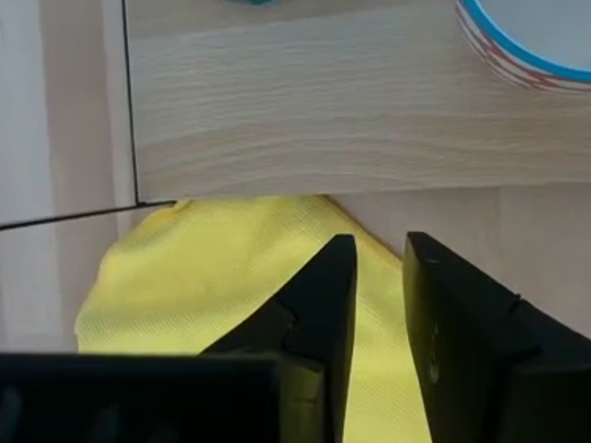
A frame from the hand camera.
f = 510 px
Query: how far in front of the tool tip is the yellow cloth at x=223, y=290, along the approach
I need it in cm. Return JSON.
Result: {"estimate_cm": 16.0}
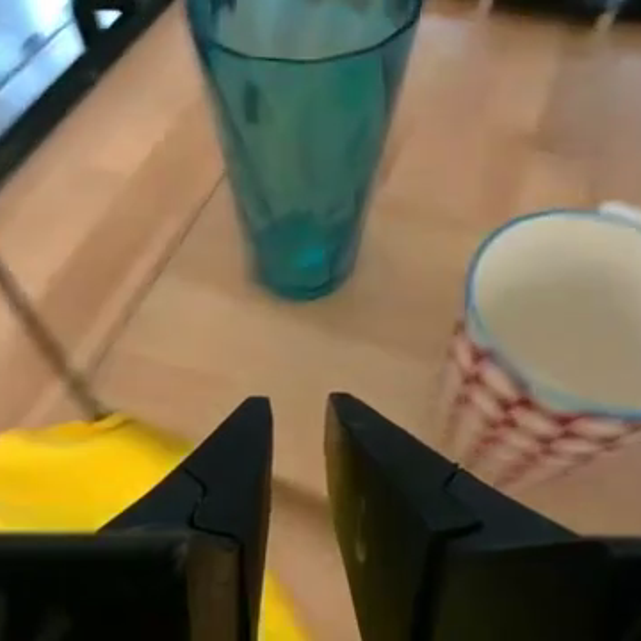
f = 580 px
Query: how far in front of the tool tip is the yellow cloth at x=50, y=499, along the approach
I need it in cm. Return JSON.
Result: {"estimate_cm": 16.5}
